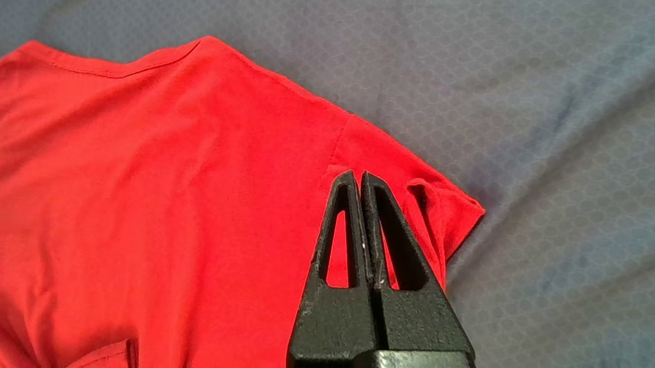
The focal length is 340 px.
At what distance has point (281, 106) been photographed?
24.6cm

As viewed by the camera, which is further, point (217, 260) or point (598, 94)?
point (217, 260)

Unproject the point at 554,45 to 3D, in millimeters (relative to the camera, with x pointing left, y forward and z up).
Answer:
(-136, 198, 83)

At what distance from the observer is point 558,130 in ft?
0.634

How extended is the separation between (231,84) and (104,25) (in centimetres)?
15.5

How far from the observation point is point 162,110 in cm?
27.4

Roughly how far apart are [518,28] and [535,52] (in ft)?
0.060

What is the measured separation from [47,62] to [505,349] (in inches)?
17.45

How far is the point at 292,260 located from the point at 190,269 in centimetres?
8.1

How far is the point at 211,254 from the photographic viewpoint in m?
0.253

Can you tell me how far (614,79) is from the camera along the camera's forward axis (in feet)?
0.611

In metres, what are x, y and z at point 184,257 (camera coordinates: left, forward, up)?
(0.110, 0.259, -0.056)

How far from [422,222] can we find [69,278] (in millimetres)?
303

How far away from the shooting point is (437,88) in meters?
0.217

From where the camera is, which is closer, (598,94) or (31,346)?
(598,94)

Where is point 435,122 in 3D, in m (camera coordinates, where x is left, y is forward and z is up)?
(-0.070, 0.217, 0.040)

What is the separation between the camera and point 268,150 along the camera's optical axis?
24.7cm

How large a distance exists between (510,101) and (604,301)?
0.409ft

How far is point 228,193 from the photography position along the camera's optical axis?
0.253 meters

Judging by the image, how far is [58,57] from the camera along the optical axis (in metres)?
0.315
